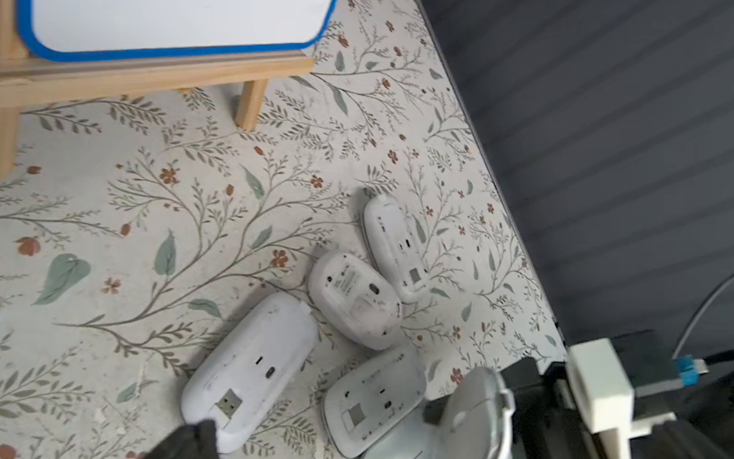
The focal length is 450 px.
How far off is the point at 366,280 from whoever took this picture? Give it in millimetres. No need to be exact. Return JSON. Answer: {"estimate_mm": 427}
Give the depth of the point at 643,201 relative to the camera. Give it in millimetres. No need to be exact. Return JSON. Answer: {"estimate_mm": 629}
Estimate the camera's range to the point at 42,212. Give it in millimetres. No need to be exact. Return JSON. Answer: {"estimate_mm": 312}
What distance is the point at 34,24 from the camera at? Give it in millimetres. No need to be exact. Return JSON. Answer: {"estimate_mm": 241}
